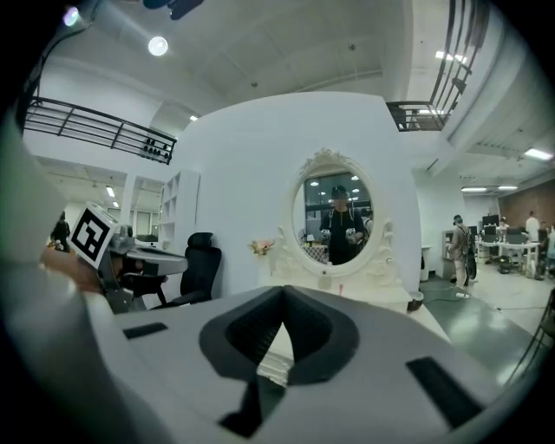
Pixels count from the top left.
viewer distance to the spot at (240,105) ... 132.3 centimetres
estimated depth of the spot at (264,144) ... 98.0 centimetres
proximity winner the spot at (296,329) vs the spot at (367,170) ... the spot at (296,329)
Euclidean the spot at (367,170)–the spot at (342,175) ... 14.2 centimetres
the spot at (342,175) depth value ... 68.7 centimetres
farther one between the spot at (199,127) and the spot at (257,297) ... the spot at (199,127)
